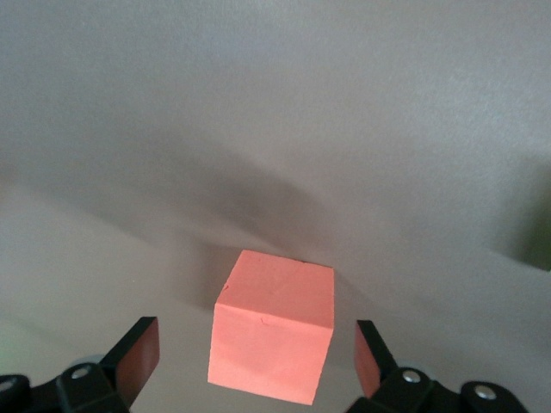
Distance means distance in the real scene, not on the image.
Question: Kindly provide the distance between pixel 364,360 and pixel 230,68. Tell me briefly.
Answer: Looks like 15.9 centimetres.

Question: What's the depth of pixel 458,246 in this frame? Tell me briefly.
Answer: Around 20.2 centimetres.

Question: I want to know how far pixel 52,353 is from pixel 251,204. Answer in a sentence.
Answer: It's about 23.1 centimetres.

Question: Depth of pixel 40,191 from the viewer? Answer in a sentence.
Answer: That's 22.7 centimetres.

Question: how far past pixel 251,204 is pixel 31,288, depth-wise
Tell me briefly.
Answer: 5.1 centimetres.

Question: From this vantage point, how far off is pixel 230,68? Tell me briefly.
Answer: 18.2 centimetres, roughly.

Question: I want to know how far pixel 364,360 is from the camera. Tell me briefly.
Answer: 13.4 centimetres or so.

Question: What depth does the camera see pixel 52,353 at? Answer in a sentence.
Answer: The camera is 28.5 centimetres from pixel 52,353.

